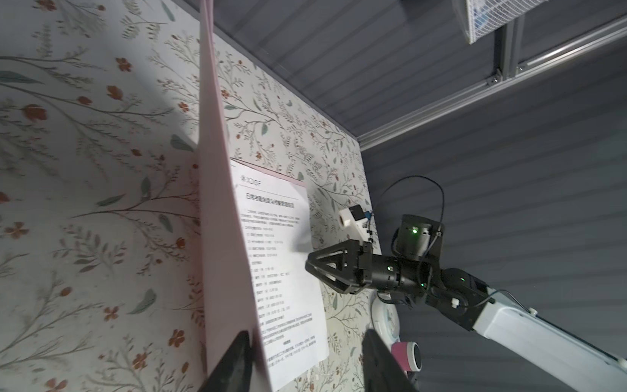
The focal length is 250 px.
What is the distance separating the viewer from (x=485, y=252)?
28.38 inches

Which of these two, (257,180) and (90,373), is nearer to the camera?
(90,373)

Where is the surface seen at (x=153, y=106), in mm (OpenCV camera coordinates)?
(-195, -101, 305)

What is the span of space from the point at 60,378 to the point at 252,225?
239mm

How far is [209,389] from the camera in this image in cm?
6.6

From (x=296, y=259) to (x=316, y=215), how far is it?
0.125 m

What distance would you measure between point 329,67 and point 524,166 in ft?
1.885

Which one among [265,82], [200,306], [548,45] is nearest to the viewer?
[200,306]

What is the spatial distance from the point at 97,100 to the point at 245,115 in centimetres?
21.8

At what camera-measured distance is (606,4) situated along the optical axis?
565 mm

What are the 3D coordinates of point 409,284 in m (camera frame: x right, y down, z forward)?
(0.156, 0.136, 0.420)

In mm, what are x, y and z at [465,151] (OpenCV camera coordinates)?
(457, -123, 782)

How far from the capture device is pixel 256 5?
1.484 feet

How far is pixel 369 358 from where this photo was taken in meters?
0.083

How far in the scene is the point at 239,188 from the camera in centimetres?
38.2

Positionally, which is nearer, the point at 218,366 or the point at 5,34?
the point at 218,366

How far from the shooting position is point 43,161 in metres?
0.208

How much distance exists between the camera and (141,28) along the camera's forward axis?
12.65 inches

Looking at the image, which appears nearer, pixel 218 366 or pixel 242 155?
pixel 218 366

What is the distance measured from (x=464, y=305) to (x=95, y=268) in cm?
44.9

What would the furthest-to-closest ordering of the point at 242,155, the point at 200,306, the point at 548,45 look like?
the point at 548,45 → the point at 242,155 → the point at 200,306

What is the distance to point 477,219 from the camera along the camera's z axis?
740mm

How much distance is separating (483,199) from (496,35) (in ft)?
1.262
